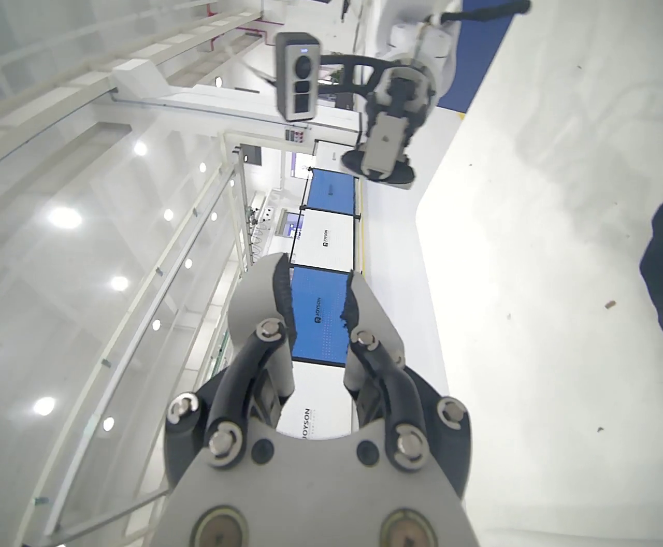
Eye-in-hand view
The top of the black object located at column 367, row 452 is 28.3cm above the table.
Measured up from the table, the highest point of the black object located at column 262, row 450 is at 30.8cm.
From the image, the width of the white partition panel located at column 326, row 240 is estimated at 89.9cm.
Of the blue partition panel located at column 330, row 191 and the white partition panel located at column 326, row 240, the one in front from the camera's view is the white partition panel.
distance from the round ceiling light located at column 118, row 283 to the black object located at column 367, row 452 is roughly 562.0cm
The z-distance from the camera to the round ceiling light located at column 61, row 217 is 349.8cm.
